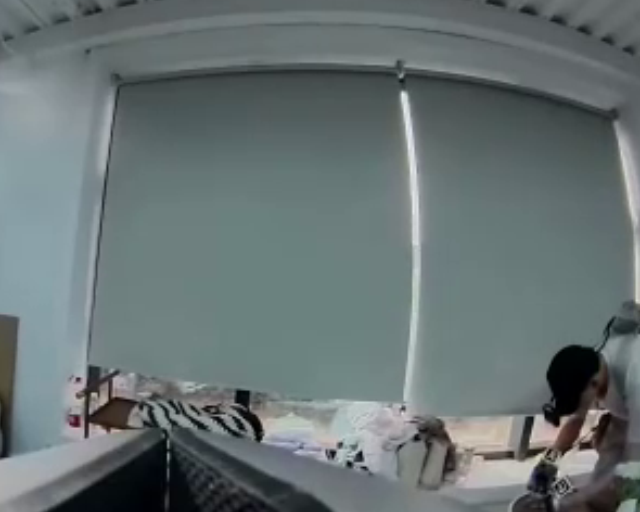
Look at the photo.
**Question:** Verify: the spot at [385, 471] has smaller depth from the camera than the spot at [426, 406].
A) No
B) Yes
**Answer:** B)

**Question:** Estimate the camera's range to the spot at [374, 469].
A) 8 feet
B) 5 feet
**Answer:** B)

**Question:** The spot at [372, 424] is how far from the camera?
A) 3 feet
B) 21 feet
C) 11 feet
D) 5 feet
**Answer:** D)

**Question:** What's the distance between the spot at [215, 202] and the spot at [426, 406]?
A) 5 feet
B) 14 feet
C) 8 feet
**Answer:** A)

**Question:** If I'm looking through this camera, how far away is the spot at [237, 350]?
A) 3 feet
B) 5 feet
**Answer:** B)

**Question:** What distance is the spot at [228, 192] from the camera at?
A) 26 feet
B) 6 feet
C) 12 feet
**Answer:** B)

